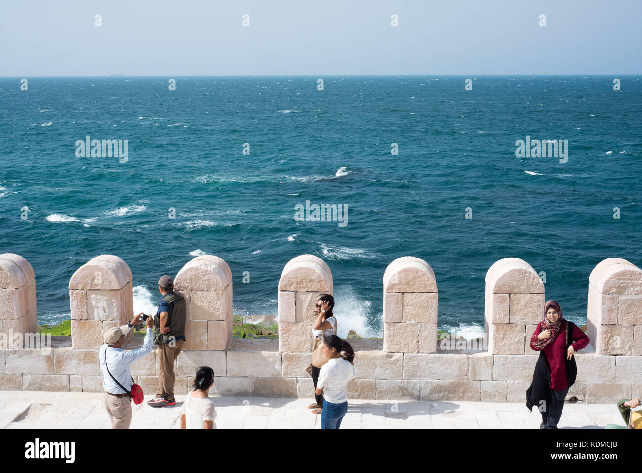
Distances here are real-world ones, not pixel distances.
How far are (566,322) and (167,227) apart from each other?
2980 cm

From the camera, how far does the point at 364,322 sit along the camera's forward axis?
2195cm

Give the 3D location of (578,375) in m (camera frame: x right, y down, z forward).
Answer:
(3.02, 1.63, 7.49)

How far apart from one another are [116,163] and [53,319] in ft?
119

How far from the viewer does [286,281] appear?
7516mm

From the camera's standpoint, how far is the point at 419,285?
24.2ft

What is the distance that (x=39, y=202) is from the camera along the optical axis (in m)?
40.3

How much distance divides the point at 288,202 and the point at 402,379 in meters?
32.1

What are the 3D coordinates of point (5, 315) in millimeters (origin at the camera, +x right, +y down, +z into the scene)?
(-3843, 957, 7777)

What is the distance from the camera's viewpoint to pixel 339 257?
28.7 m

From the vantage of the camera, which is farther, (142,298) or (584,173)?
(584,173)

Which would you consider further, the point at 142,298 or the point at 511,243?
the point at 511,243

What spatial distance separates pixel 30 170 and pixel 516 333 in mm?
51487

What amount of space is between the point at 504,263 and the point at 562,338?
4.14ft

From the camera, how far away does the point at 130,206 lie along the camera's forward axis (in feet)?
131

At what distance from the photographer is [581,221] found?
3503cm

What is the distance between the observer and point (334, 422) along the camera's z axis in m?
6.11

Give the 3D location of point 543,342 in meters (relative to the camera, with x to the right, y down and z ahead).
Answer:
(2.27, 1.08, 6.51)

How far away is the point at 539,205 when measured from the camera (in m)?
38.6

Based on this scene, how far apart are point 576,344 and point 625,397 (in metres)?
1.56

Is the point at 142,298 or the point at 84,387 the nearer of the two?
the point at 84,387
